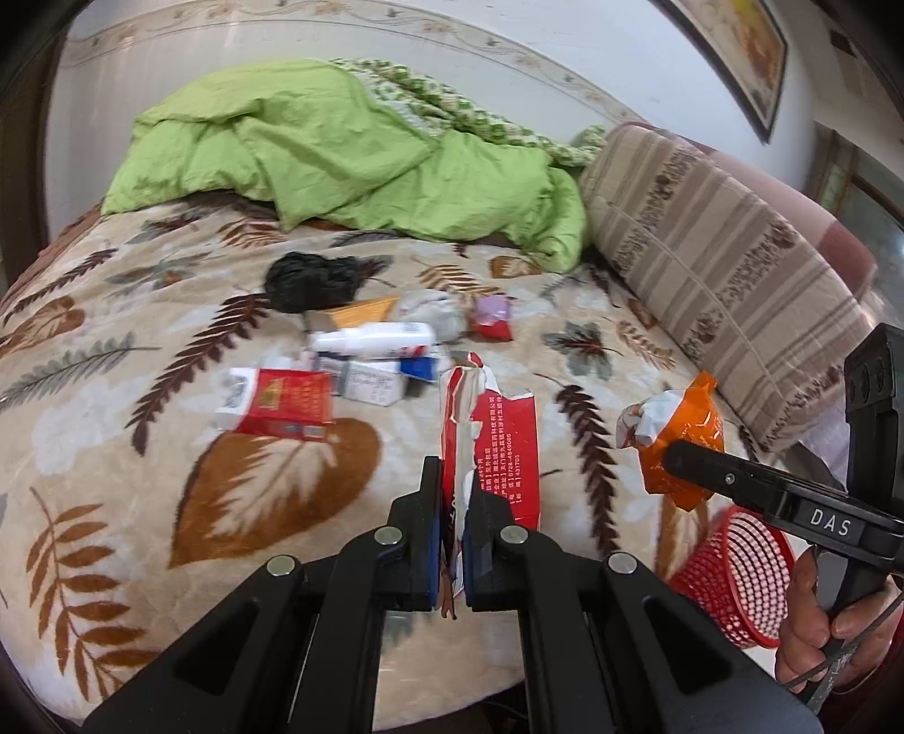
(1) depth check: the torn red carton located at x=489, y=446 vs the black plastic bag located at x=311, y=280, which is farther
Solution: black plastic bag
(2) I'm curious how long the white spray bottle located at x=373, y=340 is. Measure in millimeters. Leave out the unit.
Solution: 103
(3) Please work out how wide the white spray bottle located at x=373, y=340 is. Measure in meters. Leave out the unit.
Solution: 0.029
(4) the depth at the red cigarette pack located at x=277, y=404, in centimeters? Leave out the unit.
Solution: 22.8
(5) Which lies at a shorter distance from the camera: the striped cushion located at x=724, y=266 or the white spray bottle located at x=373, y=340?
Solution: white spray bottle
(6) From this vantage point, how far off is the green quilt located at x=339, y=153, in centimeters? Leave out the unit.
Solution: 48.8
